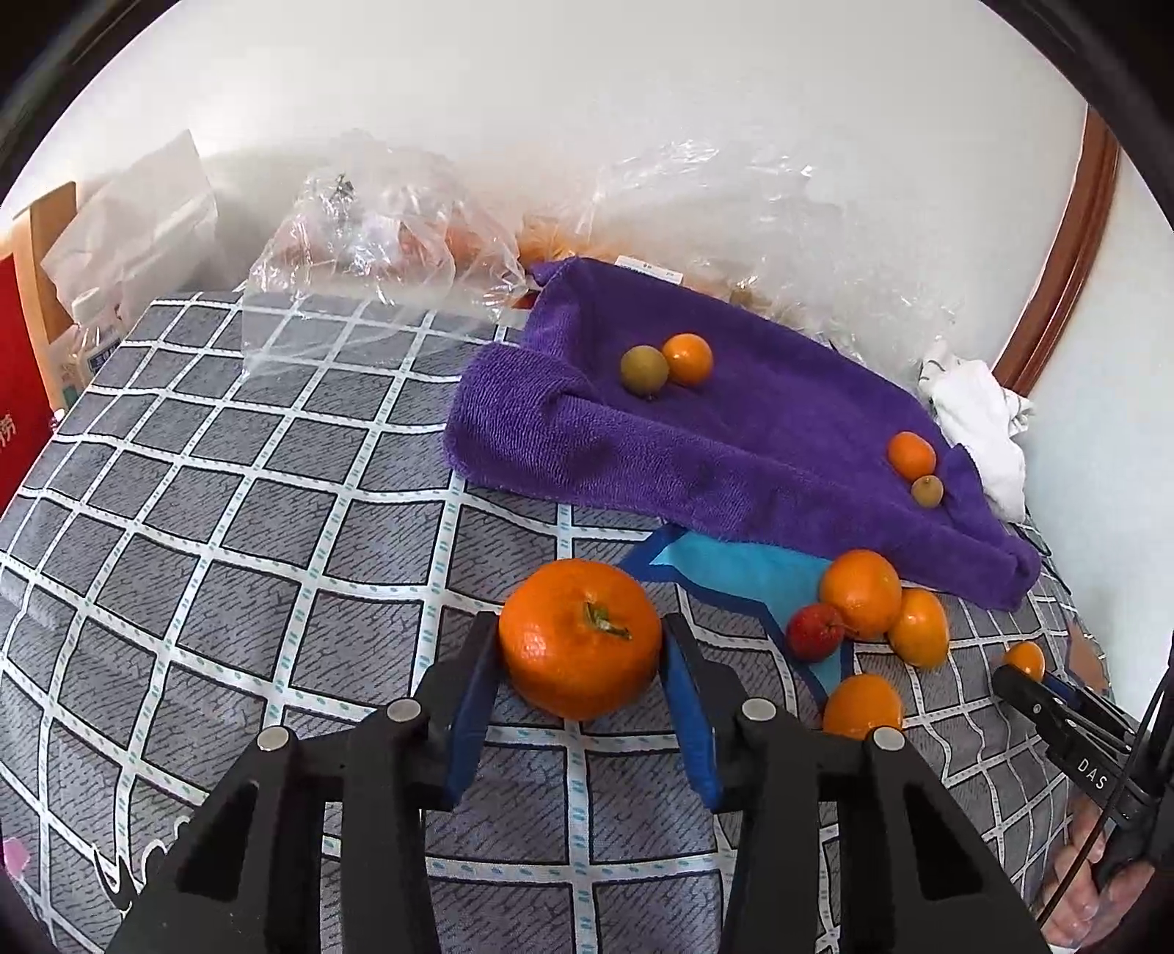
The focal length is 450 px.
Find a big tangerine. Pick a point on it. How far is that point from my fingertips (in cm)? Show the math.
Where the fingertips would meet: at (579, 626), depth ~ 13.1 cm
Big tangerine: at (580, 637), depth ~ 9.5 cm
Forward = object depth - fingertip depth = 9.5 - 13.1 = -3.6 cm
Right of the fingertips ~ 0.0 cm
Down from the fingertips ~ -0.7 cm
Straight-line distance = sqrt(forward**2 + right**2 + down**2) = sqrt((-3.6)**2 + 0.0**2 + (-0.7)**2) = 3.7 cm
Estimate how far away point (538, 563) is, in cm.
15.3
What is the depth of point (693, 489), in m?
0.17
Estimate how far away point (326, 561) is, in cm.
13.0
